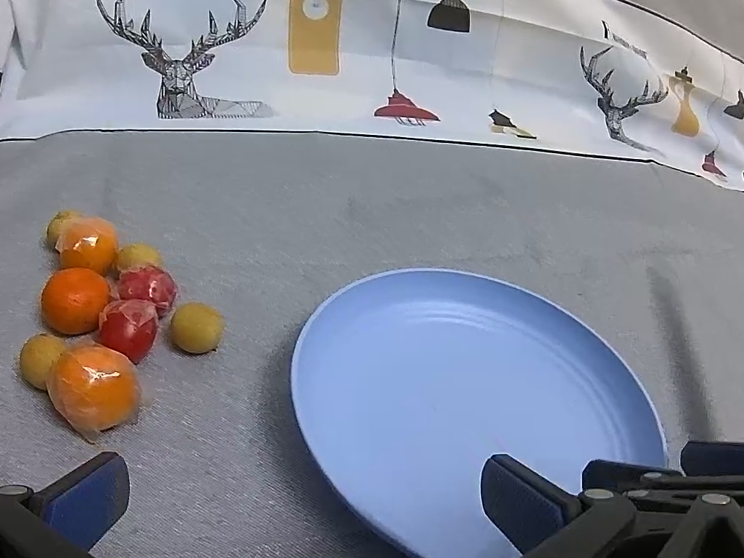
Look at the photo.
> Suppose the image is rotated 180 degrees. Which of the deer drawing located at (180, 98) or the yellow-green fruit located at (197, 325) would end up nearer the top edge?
the yellow-green fruit
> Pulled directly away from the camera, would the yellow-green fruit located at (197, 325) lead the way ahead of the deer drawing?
no
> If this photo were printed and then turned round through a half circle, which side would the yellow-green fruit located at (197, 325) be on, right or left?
right
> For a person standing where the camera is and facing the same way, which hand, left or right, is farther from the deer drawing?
right
